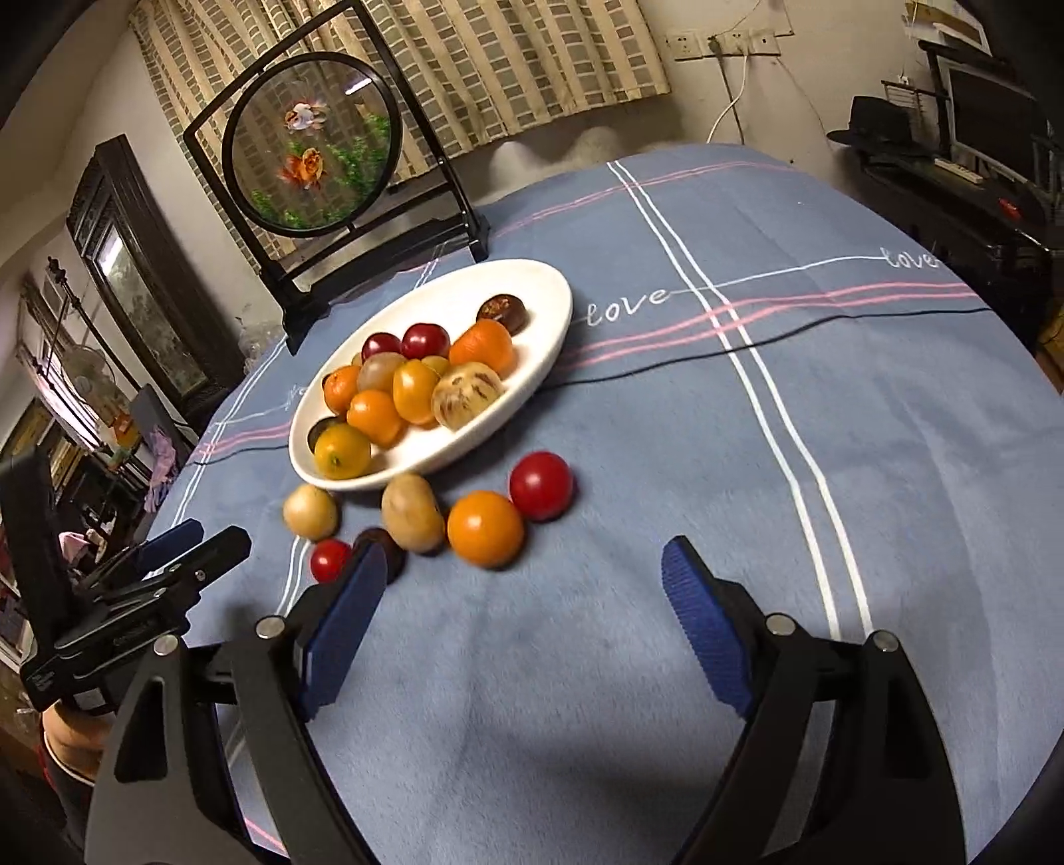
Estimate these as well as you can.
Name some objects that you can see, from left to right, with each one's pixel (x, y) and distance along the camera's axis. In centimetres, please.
round decorative screen: [313, 141], 41.1 cm
red cherry: [328, 557], 20.6 cm
red cherry: [382, 342], 32.6 cm
brown chestnut: [396, 557], 20.6 cm
red cherry: [421, 341], 30.2 cm
white oval plate: [452, 300], 38.1 cm
brown chestnut: [506, 309], 30.4 cm
red cherry: [541, 484], 18.6 cm

